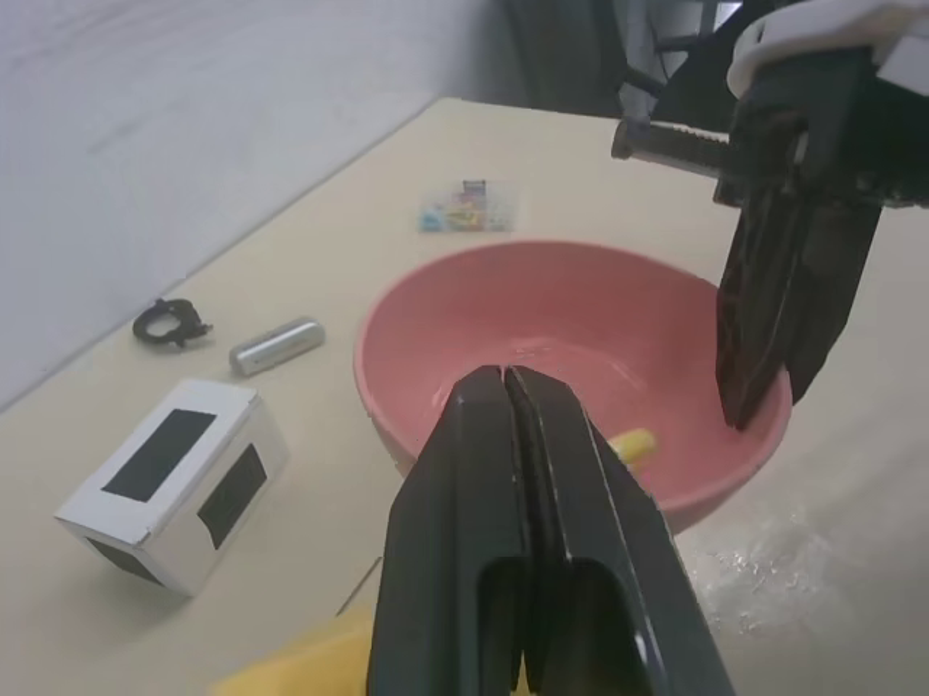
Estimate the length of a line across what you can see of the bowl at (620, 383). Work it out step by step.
Physical size ≈ 14.6 cm
Edge pixels: (362, 329), (787, 419)
Size in the image = √((787 − 362)² + (419 − 329)²) = 434 px
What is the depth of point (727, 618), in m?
0.28
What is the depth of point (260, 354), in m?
0.44
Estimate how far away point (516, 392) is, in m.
0.08
